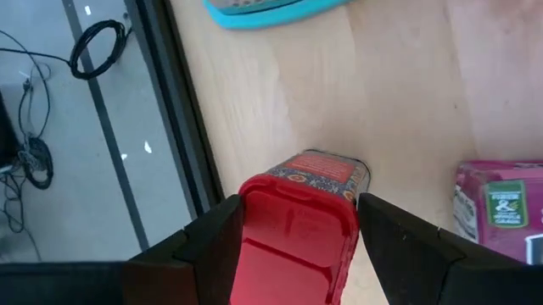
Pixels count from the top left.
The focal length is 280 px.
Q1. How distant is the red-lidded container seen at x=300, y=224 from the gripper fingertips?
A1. 1.4 cm

